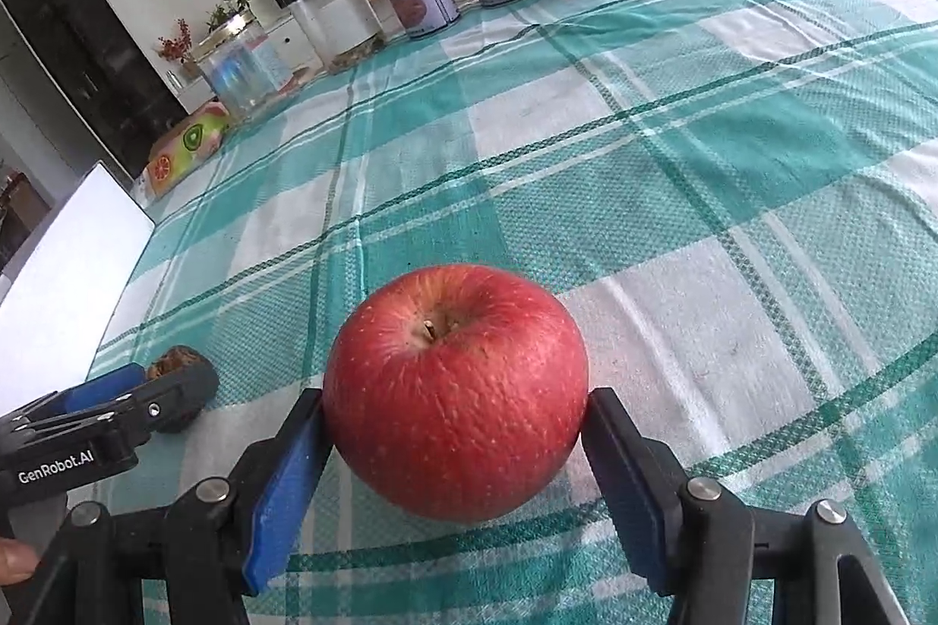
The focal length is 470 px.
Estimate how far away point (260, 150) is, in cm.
41.9
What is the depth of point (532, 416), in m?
0.091
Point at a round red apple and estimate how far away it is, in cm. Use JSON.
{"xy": [455, 391], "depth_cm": 9.1}
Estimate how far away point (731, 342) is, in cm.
12.6
